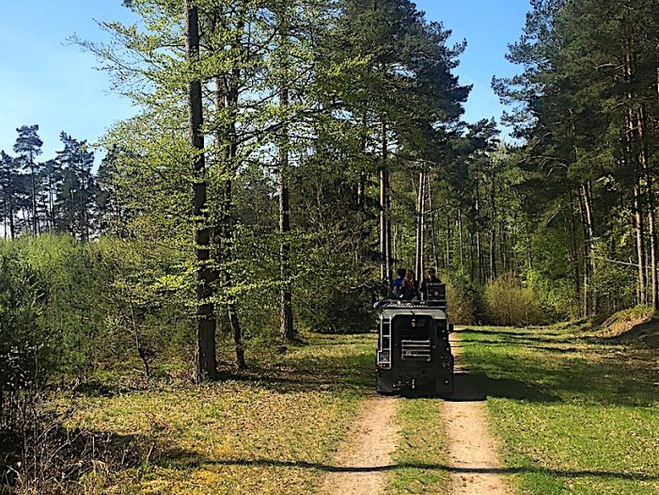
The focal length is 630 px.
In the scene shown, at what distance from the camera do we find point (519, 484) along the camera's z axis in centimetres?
799

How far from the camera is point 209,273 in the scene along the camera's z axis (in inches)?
562

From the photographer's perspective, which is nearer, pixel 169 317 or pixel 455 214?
pixel 169 317

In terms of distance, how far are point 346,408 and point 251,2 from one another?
29.0ft

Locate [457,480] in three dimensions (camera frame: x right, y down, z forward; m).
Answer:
(1.64, 2.96, 8.18)

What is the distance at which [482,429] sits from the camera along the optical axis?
10.8 metres

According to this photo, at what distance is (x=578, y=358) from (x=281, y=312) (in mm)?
10020

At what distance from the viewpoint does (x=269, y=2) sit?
548 inches

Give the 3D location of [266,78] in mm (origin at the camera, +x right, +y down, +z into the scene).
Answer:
(-1420, -3816, 14152)

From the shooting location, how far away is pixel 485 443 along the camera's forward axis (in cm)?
988

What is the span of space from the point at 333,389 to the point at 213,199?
5.00 metres

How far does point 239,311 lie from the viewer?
1427cm

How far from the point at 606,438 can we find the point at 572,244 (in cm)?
3250

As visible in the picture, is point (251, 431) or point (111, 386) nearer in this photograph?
point (251, 431)

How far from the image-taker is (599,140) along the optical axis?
90.6ft

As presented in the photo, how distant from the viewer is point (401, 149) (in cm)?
2711

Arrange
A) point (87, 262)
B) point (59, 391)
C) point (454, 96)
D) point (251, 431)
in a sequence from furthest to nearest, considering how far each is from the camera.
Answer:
1. point (454, 96)
2. point (87, 262)
3. point (59, 391)
4. point (251, 431)

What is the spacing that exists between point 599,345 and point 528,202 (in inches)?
483

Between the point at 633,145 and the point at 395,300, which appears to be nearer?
the point at 395,300

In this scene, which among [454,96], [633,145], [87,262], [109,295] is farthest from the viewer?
[454,96]

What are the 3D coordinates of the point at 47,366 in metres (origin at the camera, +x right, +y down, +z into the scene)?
(-4.30, 1.81, 9.80)

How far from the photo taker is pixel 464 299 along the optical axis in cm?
3944

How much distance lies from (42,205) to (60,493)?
71359mm
